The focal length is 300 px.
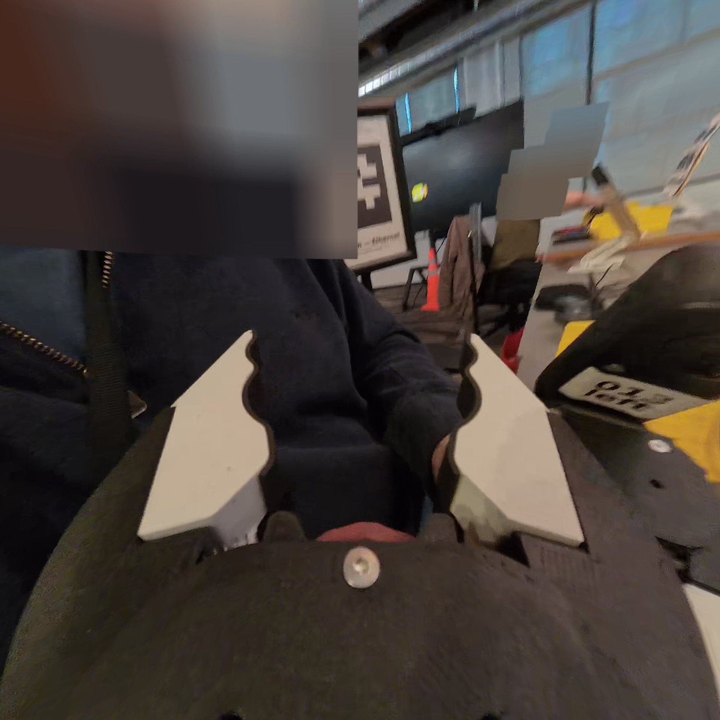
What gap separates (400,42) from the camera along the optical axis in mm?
3572

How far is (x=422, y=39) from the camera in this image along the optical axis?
3492 millimetres

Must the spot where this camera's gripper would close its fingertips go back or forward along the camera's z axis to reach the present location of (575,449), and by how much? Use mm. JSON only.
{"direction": "back", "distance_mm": 77}

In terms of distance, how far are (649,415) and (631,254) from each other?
1618 millimetres

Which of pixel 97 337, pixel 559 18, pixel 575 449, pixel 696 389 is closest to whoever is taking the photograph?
pixel 575 449

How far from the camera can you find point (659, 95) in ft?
10.52

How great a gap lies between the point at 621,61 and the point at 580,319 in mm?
4688

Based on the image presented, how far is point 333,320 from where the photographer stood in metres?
0.29

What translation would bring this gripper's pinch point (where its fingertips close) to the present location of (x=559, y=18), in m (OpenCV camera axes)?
(2.185, -3.718, 3.154)

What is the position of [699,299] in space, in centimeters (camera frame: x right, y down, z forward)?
(8.4, -1.5, 7.5)

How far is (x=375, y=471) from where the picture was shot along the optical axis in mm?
257

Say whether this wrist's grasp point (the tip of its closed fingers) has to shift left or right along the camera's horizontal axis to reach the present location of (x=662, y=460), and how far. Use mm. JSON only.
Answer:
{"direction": "right", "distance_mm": 125}

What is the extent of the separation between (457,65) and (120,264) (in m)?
5.17

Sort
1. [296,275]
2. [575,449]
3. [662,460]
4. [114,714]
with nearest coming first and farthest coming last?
[114,714]
[575,449]
[662,460]
[296,275]

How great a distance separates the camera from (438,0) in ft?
10.37

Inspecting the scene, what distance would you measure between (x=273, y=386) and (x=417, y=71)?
4831 millimetres

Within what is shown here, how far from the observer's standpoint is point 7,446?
0.460 feet

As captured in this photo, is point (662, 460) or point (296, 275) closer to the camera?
point (662, 460)

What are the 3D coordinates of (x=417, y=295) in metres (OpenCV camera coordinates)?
(0.789, -0.892, 4.166)

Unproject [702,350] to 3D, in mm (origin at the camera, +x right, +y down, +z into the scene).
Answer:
(98, -3, 87)

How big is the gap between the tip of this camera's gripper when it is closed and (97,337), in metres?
0.15

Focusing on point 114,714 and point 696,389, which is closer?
point 114,714

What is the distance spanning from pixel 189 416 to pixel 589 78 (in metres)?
5.29

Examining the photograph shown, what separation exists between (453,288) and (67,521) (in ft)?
7.61

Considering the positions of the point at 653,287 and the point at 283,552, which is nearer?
the point at 283,552

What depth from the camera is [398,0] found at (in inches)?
99.06

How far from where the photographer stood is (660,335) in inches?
3.46
